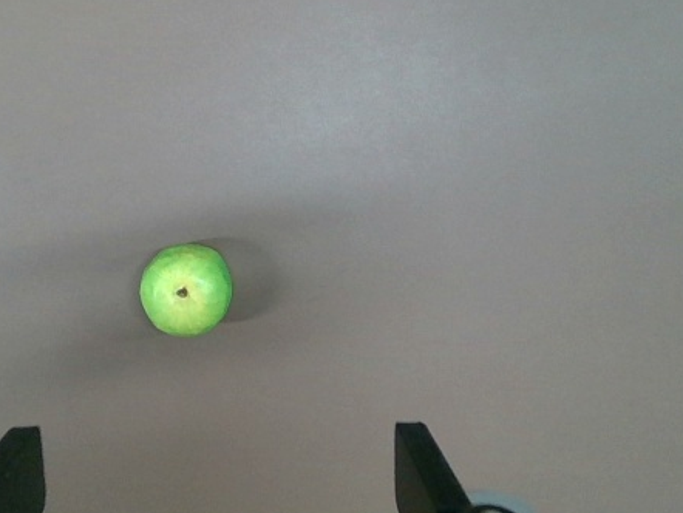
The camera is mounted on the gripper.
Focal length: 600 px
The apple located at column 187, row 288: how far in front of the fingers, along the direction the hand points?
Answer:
32.2 centimeters
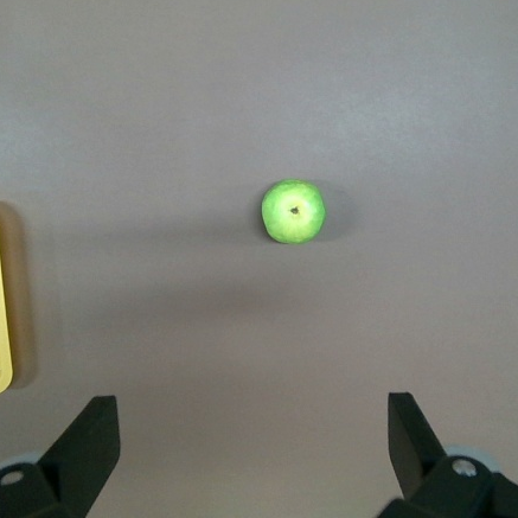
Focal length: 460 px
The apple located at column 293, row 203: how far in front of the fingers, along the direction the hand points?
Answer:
36.9 centimeters
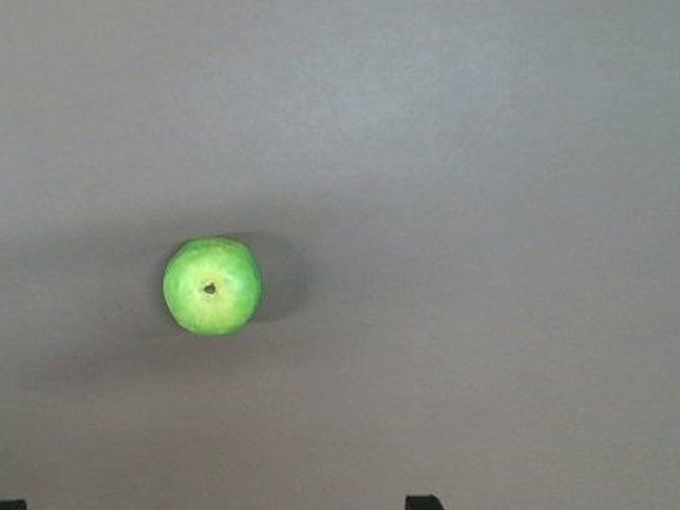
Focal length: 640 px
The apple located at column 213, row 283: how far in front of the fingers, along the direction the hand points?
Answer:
32.3 centimeters
